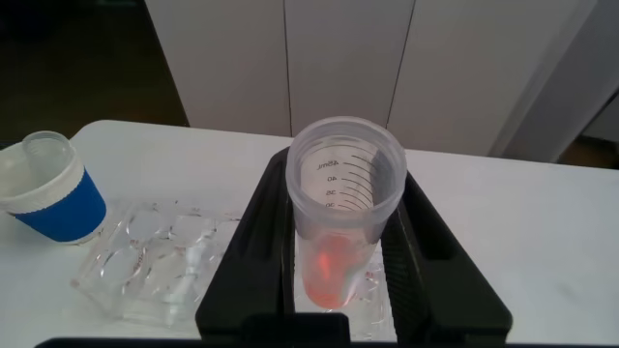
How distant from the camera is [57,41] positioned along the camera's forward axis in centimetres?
237.9

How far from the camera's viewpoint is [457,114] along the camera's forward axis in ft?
3.131

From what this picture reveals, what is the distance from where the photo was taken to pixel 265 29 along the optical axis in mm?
1019

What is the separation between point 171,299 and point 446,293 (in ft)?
0.749

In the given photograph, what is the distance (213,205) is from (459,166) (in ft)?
0.993

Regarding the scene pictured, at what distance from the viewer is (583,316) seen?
0.268 metres

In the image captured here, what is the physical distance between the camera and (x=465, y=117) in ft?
3.068

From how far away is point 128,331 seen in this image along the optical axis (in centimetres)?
26.6

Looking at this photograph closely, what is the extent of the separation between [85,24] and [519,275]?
3296 millimetres

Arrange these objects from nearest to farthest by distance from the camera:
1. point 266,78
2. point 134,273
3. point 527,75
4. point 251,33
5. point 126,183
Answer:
1. point 134,273
2. point 126,183
3. point 527,75
4. point 251,33
5. point 266,78

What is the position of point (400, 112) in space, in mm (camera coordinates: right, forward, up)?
(359, 1150, 222)

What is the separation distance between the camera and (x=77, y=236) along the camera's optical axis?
1.031 feet

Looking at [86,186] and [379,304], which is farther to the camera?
[86,186]

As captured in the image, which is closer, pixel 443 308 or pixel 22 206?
pixel 443 308

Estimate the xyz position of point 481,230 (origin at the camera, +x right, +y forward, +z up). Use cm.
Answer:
(18.7, 32.7, -6.1)

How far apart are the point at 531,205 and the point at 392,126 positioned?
900mm

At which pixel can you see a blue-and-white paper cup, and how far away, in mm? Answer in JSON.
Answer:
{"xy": [53, 188], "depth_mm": 265}

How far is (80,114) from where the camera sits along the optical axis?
5.808 feet
